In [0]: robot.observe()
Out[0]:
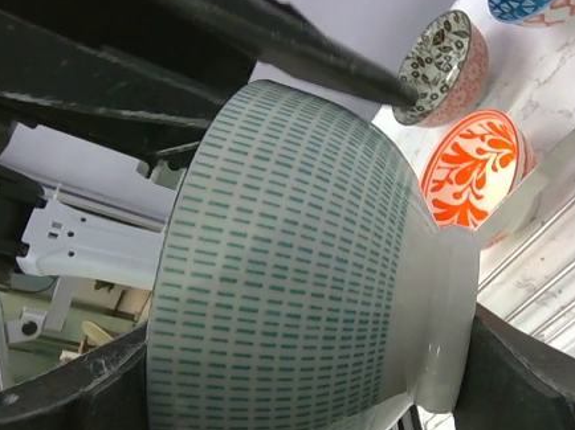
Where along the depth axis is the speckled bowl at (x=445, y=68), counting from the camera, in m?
0.533 metres.
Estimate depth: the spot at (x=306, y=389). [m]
0.098 metres.
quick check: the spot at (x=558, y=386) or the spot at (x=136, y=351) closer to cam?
The spot at (x=558, y=386).
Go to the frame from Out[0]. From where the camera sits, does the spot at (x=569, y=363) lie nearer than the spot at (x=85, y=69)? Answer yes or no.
Yes.
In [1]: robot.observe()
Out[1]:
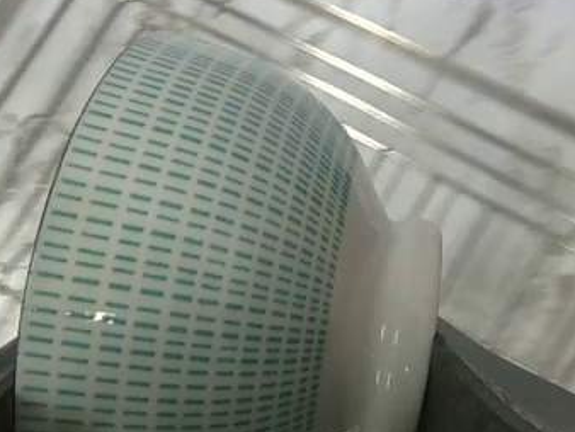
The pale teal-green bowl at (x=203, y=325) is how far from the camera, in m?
0.094 metres.
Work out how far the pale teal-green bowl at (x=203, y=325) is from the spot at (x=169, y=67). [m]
0.044 metres.
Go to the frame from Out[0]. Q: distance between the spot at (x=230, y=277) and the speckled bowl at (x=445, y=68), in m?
0.501 metres.
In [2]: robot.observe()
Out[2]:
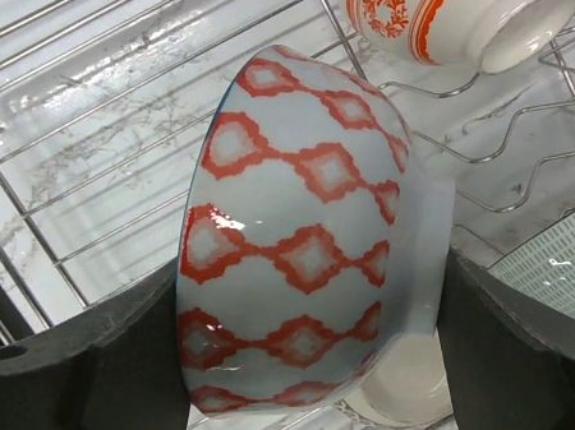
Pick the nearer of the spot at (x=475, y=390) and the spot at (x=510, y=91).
The spot at (x=475, y=390).
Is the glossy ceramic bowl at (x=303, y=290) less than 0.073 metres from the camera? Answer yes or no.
No.
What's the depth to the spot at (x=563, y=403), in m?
0.064 metres.
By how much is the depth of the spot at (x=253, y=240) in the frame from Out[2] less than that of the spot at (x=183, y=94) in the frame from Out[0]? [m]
0.024 metres.
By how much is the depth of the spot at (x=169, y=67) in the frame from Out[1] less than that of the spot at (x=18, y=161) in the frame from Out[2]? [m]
0.179 metres.
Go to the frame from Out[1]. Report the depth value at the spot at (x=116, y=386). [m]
0.090 metres.
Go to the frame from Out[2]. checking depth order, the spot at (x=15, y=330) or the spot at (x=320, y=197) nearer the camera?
The spot at (x=320, y=197).
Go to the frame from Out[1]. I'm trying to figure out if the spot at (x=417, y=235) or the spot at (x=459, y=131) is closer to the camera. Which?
The spot at (x=417, y=235).
